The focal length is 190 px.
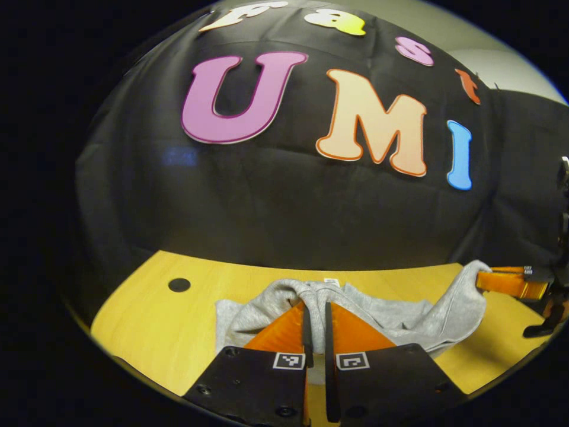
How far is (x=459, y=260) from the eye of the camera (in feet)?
1.693

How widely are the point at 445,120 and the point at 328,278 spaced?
0.660m

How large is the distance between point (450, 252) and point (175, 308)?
874 mm

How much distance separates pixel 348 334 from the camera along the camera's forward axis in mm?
81

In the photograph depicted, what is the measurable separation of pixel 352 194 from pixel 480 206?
0.598 meters

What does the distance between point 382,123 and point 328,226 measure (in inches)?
13.11

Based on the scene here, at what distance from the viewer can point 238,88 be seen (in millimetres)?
347

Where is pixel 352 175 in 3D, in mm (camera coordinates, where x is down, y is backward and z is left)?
(-105, -421, -160)

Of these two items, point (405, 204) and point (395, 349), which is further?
point (405, 204)

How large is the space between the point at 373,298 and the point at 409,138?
1.537 ft

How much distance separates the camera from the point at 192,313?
282mm

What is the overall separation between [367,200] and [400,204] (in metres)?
0.108

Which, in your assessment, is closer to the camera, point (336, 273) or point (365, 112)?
point (365, 112)

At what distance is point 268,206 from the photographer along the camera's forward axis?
1.446 feet

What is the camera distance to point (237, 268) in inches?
18.49

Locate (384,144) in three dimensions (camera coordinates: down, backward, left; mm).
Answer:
(-200, -396, -241)

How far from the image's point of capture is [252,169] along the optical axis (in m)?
0.411

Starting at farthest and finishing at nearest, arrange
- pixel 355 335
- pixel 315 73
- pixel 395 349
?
1. pixel 315 73
2. pixel 355 335
3. pixel 395 349

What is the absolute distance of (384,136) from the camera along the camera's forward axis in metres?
0.389

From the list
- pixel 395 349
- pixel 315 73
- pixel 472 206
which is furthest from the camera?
pixel 472 206

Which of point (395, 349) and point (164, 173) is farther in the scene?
point (164, 173)

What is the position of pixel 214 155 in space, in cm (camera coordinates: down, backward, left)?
(-14.7, -39.8, 16.4)

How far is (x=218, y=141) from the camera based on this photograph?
38.4 centimetres
